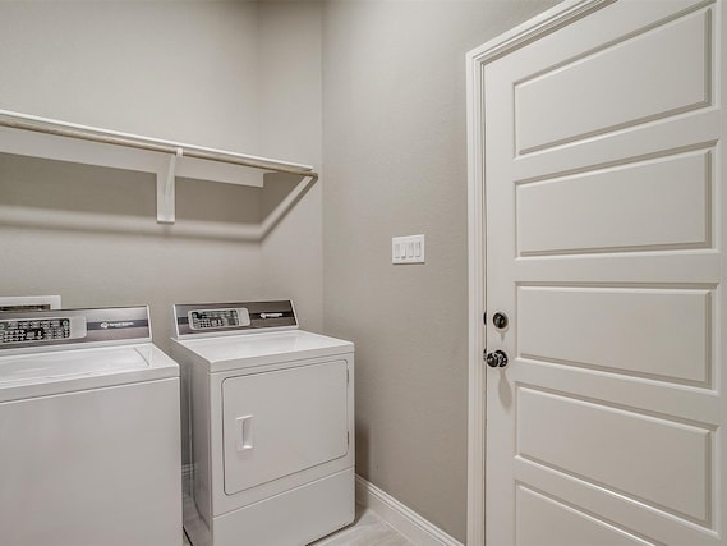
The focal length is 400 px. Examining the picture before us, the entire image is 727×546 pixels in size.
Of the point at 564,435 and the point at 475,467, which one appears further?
the point at 475,467

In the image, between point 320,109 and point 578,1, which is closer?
point 578,1

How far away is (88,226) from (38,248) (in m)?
0.23

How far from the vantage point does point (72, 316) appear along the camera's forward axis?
1.75 meters

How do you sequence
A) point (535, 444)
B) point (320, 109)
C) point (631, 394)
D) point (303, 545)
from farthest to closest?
1. point (320, 109)
2. point (303, 545)
3. point (535, 444)
4. point (631, 394)

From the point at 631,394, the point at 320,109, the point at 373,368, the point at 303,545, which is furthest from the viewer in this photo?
the point at 320,109

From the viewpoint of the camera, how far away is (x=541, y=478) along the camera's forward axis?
1364 mm

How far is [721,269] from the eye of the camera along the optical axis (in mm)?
987

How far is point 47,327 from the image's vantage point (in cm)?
169

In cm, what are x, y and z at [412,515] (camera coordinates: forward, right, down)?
(183, 22, 112)

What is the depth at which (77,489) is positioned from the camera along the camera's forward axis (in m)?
1.29

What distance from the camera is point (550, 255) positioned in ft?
4.39

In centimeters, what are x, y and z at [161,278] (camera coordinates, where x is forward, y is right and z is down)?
(226, -113, 3)

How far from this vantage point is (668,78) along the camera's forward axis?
1.06m

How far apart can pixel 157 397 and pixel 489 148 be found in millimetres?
1516

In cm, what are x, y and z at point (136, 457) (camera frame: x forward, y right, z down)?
(138, -78, 63)

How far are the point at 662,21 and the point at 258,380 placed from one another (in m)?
1.75

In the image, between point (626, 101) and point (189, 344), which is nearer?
point (626, 101)

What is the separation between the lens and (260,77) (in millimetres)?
2612

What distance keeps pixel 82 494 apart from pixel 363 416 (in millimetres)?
1252

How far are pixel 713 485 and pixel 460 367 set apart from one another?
0.82 meters

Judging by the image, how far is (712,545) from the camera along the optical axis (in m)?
1.01

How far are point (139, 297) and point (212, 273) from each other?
1.35ft
